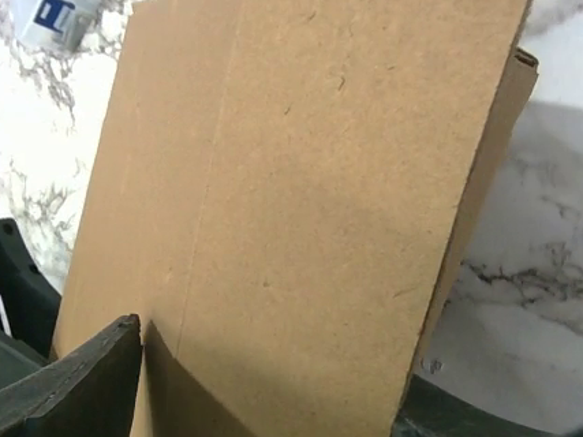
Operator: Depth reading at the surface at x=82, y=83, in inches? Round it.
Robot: 17 inches
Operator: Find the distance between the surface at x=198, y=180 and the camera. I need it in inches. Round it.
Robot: 5 inches
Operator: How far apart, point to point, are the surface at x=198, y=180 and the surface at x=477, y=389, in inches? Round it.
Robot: 5 inches
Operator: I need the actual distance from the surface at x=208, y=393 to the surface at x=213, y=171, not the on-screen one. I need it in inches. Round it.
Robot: 2 inches
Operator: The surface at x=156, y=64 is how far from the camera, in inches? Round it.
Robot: 8 inches
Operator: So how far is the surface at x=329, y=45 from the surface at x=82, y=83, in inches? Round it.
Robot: 16 inches
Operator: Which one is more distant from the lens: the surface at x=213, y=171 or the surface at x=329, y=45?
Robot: the surface at x=213, y=171
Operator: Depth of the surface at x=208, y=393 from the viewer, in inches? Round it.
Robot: 5 inches
